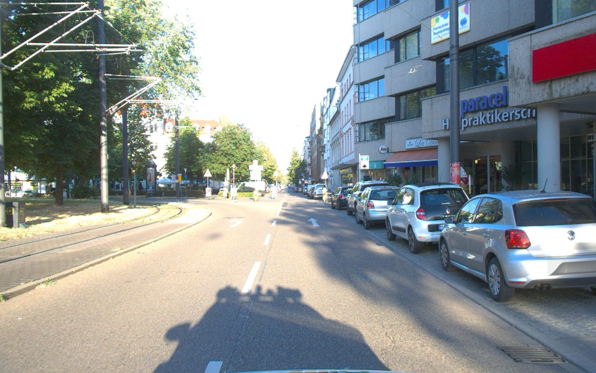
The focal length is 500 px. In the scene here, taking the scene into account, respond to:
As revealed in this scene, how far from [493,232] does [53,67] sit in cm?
1953

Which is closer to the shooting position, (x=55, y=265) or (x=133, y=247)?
(x=55, y=265)

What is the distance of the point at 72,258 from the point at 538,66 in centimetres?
1313

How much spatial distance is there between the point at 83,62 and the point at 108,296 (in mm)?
23169

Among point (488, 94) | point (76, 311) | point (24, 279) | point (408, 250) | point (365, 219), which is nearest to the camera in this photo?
point (76, 311)

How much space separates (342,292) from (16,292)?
4.75 metres

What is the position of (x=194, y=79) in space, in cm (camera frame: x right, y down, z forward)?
(-1072, -981, 4962)

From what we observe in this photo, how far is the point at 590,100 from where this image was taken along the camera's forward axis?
14.3 metres

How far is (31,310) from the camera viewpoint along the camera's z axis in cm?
643

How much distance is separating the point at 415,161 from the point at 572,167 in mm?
9245

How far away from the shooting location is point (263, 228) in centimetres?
1865

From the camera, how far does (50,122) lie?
85.0ft

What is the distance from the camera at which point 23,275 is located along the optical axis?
8703 millimetres

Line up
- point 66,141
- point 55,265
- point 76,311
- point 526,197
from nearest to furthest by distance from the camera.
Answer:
1. point 76,311
2. point 526,197
3. point 55,265
4. point 66,141

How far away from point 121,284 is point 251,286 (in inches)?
83.8

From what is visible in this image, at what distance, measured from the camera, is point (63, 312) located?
6.38 metres

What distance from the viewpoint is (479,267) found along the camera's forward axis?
766 centimetres

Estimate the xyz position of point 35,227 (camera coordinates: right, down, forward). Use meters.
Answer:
(-9.74, 1.53, 18.29)

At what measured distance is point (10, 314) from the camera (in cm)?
619

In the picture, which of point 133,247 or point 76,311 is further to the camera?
point 133,247

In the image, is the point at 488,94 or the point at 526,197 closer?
the point at 526,197

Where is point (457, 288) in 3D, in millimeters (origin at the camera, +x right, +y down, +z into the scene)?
(2451, 1583, 7961)

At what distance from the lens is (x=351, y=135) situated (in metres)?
58.8
